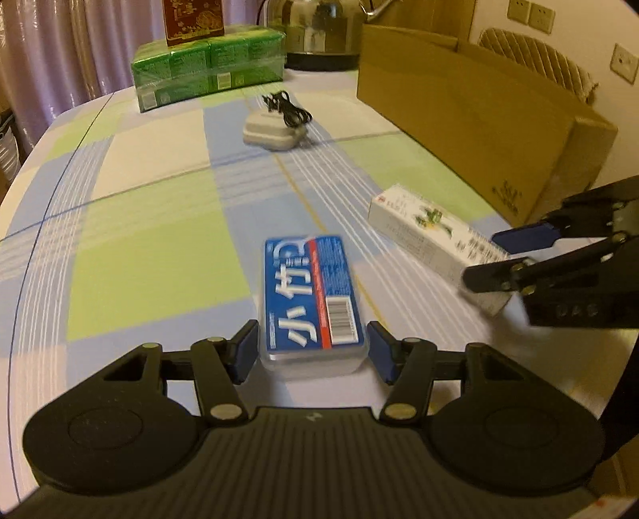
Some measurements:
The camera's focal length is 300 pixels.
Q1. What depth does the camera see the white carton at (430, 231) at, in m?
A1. About 0.199m.

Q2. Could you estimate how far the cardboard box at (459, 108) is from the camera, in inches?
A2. Looks like 10.1in.

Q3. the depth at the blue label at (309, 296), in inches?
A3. Around 5.8in.

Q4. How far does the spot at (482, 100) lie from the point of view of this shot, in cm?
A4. I'd say 22.4cm.

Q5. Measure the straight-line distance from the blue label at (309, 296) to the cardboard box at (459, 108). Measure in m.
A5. Roughly 0.254m in a straight line.

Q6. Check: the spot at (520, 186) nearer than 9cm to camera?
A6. No.

